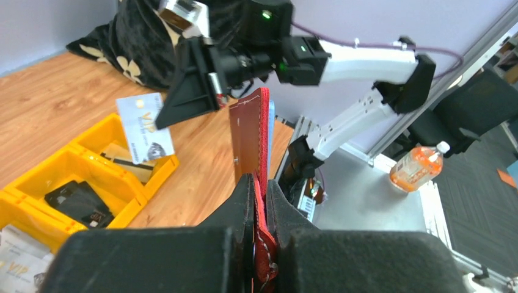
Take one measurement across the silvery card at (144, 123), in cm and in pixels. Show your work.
True span ≈ 8.4 cm
Edge pixels: (137, 96), (153, 159)
Span in pixels = √((153 − 137)² + (159 − 96)²) = 65 px
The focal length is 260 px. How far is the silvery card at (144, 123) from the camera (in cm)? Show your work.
Distance from the camera = focal length × true span / span in pixels = 260 × 8.4 / 65 = 33.6 cm
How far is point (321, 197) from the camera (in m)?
0.748
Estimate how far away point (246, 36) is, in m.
0.370
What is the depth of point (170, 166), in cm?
59.4
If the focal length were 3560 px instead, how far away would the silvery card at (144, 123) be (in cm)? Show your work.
Distance from the camera = focal length × true span / span in pixels = 3560 × 8.4 / 65 = 460.1 cm
